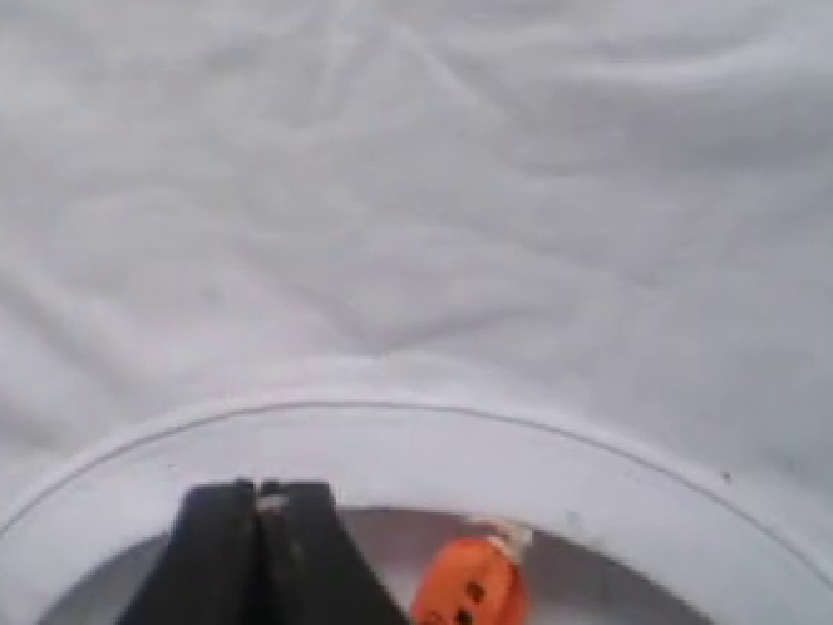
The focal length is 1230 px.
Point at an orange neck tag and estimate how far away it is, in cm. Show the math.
Pixel: (467, 611)
Edge pixels: (424, 576), (524, 624)
Span in the image = √((524 − 424)² + (624 − 576)²) = 111 px
Physical span ≈ 1.8 cm
Depth = focal length × physical span ÷ span in the image = 1230 × 1.8 ÷ 111 = 19.9 cm
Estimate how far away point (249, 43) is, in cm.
21.9
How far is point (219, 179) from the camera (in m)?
0.223
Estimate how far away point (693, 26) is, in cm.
19.9
